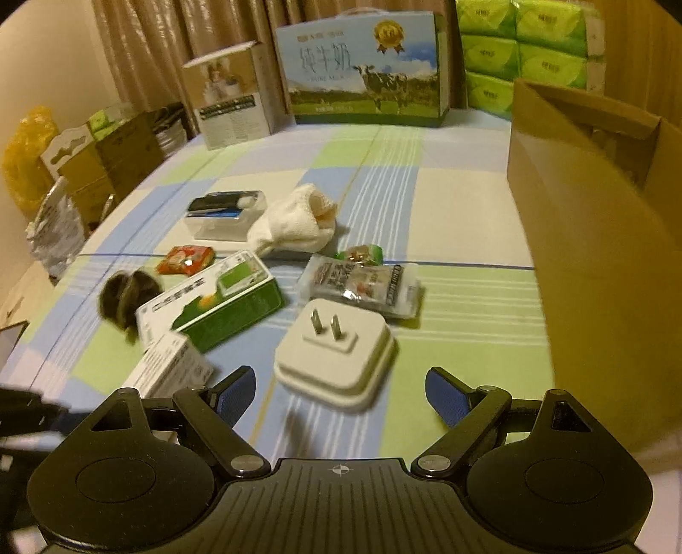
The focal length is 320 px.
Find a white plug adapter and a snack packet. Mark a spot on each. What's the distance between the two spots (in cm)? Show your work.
White plug adapter: at (336, 356), depth ≈ 17.8 cm
Snack packet: at (362, 284), depth ≈ 22.3 cm
Difference across the image ≈ 4.6 cm
Depth difference = 22.3 − 17.8 = 4.5 cm
Total distance = √(difference across the image² + depth difference²) = √(4.6² + 4.5²) = 6.4 cm
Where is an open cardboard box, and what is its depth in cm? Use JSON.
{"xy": [597, 239], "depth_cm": 11.8}
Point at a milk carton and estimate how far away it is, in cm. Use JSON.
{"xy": [367, 68], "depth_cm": 41.3}
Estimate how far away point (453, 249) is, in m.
0.261
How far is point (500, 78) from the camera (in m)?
0.415
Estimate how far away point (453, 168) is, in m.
0.356
